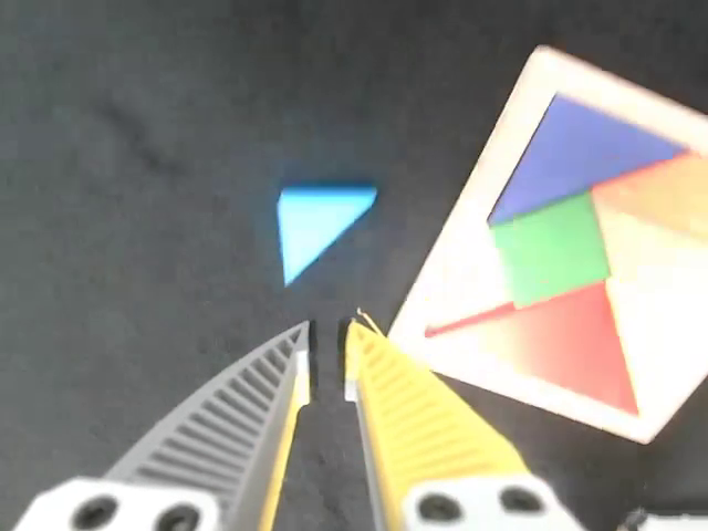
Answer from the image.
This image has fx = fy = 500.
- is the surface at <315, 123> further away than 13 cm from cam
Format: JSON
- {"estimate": true}
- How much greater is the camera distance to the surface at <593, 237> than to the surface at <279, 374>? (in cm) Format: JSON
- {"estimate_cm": 7.0}
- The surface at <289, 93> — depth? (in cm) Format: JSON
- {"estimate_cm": 16.8}
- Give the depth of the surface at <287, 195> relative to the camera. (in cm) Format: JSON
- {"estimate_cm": 18.1}
